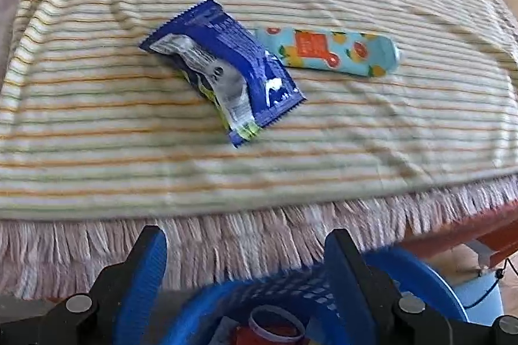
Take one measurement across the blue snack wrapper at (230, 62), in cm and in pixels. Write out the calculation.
Actual size ≈ 4.7 cm
Edges: (200, 92), (255, 39)
Size in the image = √((255 − 200)² + (92 − 39)²) = 76 px
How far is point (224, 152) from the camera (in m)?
0.198
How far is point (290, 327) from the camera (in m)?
0.410
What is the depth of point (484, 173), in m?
0.221
